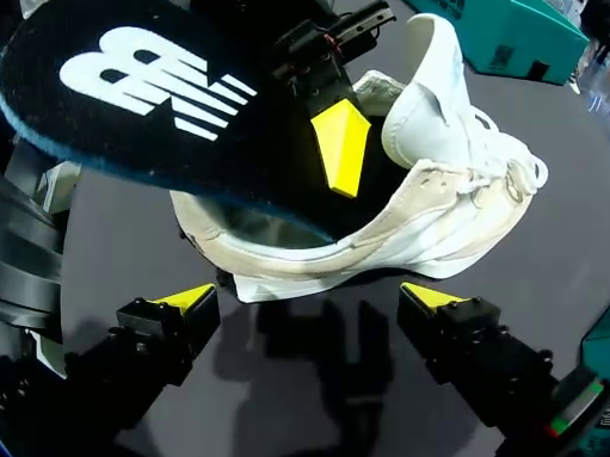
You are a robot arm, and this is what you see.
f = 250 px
(1) Depth of the shoe at (448, 197) from the viewer? Tell me briefly.
Solution: 0.104 metres from the camera.
(2) Quick sanity check: the point at (267, 203) more than 0.1 metres out from the camera? (yes/no)
Solution: No.
(3) Report the depth value at the point at (316, 212). Tell me briefly.
Solution: Estimated at 0.093 metres.
(4) Along the viewing direction, how far away is the point at (234, 408)? Answer in a sentence.
Solution: It's roughly 0.163 metres from the lens.
